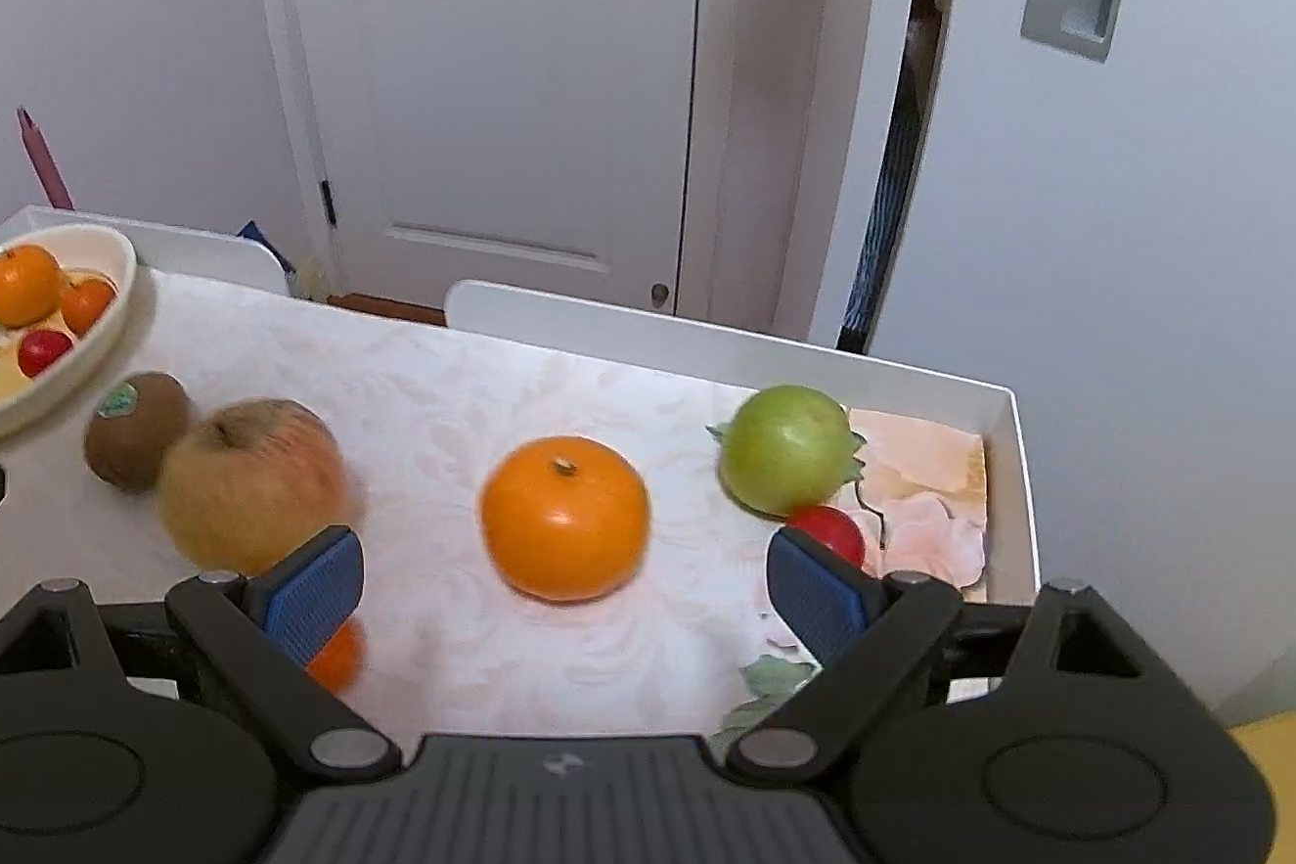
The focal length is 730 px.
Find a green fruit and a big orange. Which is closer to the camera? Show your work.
Green fruit: at (792, 444), depth: about 26.5 cm
Big orange: at (563, 511), depth: about 24.0 cm
Compare the depths: 24.0 < 26.5
Closer to the camera: big orange
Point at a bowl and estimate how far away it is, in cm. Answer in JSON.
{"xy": [86, 250], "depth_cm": 42.4}
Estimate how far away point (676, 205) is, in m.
1.270
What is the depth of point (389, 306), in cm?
165.9
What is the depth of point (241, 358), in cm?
36.7
